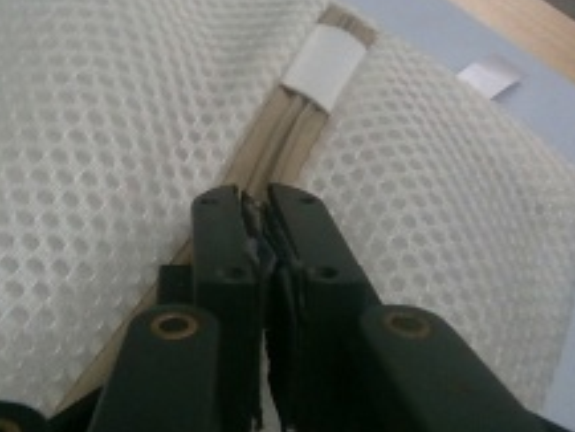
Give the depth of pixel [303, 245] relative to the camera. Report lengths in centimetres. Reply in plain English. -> The distance from the camera to pixel [303, 245] is 8.0 cm.
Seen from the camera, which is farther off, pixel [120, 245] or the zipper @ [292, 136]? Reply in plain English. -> Between pixel [120, 245] and the zipper @ [292, 136], the object deeper in the scene is the zipper @ [292, 136].
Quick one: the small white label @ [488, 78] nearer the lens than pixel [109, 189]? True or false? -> False.
